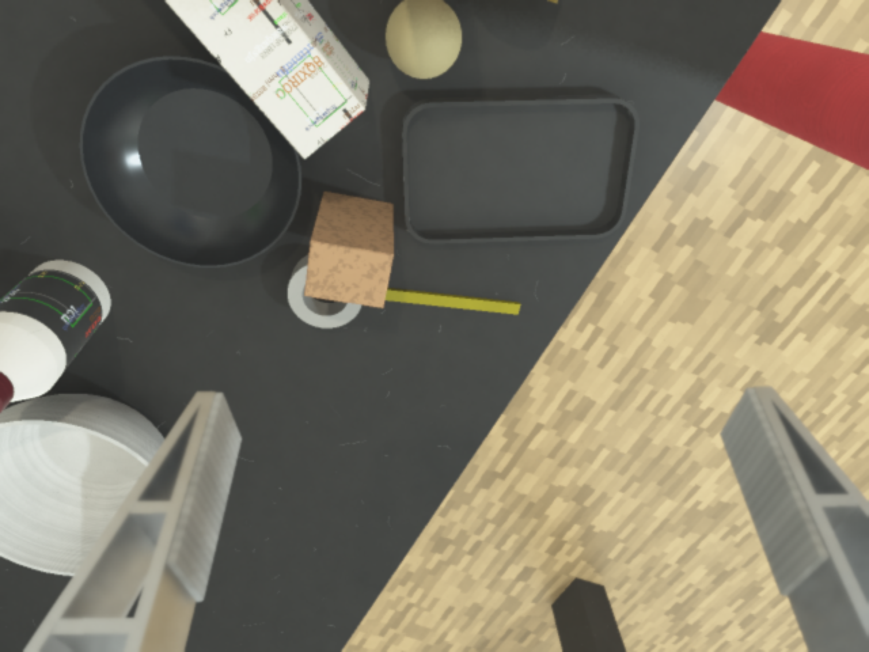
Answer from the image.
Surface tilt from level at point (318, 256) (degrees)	0°
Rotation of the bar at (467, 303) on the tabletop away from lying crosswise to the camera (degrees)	9°
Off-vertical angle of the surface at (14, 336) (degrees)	31°
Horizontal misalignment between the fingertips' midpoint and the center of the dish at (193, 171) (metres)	0.140 m
